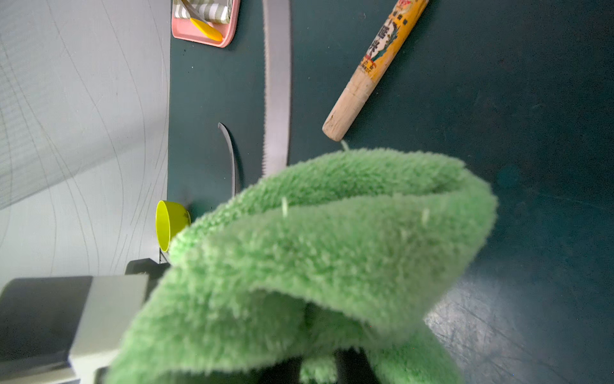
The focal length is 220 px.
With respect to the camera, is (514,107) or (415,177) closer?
(415,177)

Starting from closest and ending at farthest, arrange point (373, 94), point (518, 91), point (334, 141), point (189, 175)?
point (518, 91) < point (373, 94) < point (334, 141) < point (189, 175)

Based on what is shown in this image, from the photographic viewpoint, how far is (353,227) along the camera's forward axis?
0.192ft

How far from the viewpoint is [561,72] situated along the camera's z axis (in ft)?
0.436

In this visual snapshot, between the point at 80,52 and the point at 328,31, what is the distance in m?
0.615

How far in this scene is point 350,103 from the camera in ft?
0.664

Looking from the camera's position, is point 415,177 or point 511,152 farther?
point 511,152

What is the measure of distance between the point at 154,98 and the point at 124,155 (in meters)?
0.167

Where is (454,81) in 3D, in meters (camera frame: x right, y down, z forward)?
(0.112, -0.078, 0.168)

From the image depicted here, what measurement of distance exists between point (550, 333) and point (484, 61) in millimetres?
175

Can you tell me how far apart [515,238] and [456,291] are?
55 millimetres

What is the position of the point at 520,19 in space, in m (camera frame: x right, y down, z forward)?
(0.140, -0.106, 0.144)

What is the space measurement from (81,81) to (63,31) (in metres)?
0.092

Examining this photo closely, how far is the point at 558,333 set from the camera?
0.443 ft

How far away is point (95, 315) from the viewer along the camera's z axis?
0.306ft

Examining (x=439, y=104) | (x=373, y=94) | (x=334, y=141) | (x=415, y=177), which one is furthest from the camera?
(x=334, y=141)

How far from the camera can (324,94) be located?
0.246 metres

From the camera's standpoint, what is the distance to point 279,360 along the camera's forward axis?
0.199ft

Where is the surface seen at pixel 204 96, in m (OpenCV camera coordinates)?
(-0.223, -0.180, 0.452)

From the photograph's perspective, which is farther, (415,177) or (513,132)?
(513,132)

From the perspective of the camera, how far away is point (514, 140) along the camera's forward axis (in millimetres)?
147

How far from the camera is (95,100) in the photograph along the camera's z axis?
0.523m

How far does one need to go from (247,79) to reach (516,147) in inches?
13.59
